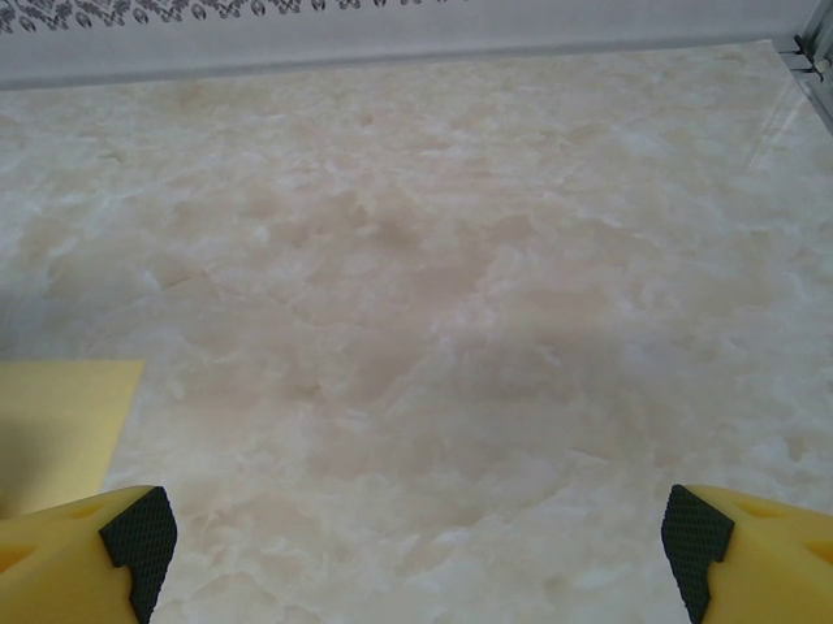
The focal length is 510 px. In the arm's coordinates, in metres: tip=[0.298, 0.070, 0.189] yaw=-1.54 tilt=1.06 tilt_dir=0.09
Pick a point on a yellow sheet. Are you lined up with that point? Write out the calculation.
Yellow sheet: at (65, 410)
Where the gripper would land if lowered vertically: (455, 607)
Offset right in the image: about -0.237 m
Offset up in the image: about 0.109 m
Image right, in the arm's axes = (cos(yaw), sin(yaw)) = (cos(-1.54), sin(-1.54)) = (0.031, -1.000)
Image up, in the arm's axes = (-sin(yaw), cos(yaw)) = (1.000, 0.031)
Move = offset right * image right + offset up * image up = -0.237 * (0.031, -1.000) + 0.109 * (1.000, 0.031) = (0.102, 0.240) m
Goal = tip + move = (0.298, 0.070) + (0.102, 0.240) = (0.400, 0.310) m
Length of the move = sqrt(0.102^2 + 0.240^2) = 0.261 m
Lined up (within 0.02 m)? 0.261 >= 0.02, so no
